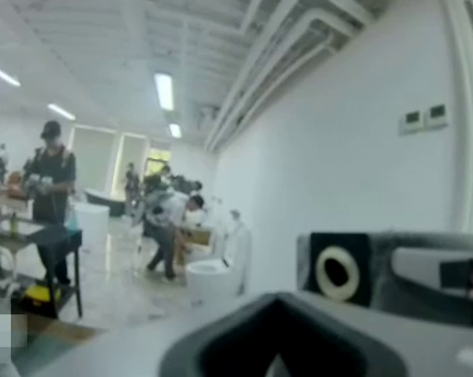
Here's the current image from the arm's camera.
Prompt: The point at <119, 120> is how far from the camera? Reply in plain English.
Response: About 4.42 meters from the camera.

Prompt: which one closer to camera, the point at <188, 243> or the point at <435, 48>? Reply in plain English.
Response: It's the point at <435, 48>.

Prompt: Check whether the distance from the camera to the point at <251, 212> is below 0.99 meters. Return a boolean.
Response: False

Prompt: The point at <279, 219> — depth? Reply in plain English.
Response: Somewhere near 1.67 meters.

Prompt: Depth-wise, how much farther is the point at <316, 46> than the point at <348, 17>? Reply in plain English.
Response: The gap is 0.29 meters.

